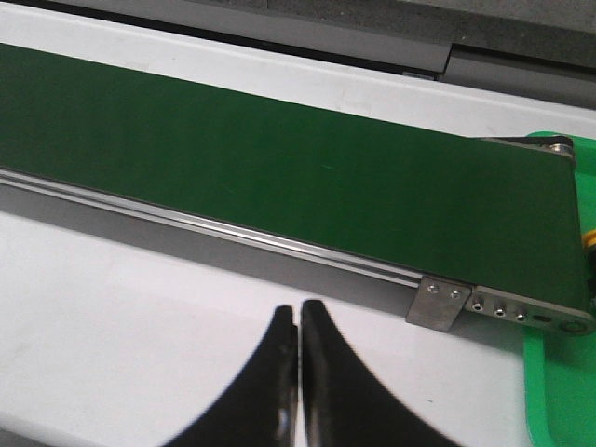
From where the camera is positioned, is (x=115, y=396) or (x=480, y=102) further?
(x=480, y=102)

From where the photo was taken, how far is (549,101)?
55.9cm

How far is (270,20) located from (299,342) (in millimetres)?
548

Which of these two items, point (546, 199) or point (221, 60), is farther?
point (221, 60)

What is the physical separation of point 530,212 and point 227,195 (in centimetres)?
23.4

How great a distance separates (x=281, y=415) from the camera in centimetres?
6.8

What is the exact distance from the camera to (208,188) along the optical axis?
1.188ft

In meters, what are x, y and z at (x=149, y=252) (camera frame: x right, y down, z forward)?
(-0.129, 0.035, 0.406)

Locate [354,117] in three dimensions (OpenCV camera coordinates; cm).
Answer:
(5.4, -8.6, 41.8)

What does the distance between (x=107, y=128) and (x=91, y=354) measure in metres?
0.187

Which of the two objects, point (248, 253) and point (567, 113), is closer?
point (248, 253)

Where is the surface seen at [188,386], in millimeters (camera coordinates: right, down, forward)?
(-77, 126, 336)

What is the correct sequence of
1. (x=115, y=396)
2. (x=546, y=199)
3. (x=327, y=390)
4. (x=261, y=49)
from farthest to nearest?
(x=261, y=49) > (x=546, y=199) > (x=115, y=396) > (x=327, y=390)

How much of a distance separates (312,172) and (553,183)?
195 mm

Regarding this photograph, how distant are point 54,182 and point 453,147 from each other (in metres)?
0.329

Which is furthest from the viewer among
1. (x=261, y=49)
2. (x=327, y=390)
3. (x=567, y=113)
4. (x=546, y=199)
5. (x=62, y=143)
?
(x=261, y=49)

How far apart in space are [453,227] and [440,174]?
5.4 cm

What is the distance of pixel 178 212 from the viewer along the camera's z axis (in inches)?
13.77

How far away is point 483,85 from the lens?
567 millimetres

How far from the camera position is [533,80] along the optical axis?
545mm

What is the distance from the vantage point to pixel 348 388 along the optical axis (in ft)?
0.245

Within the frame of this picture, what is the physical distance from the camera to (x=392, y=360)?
0.351 metres

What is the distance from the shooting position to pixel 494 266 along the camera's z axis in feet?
1.061
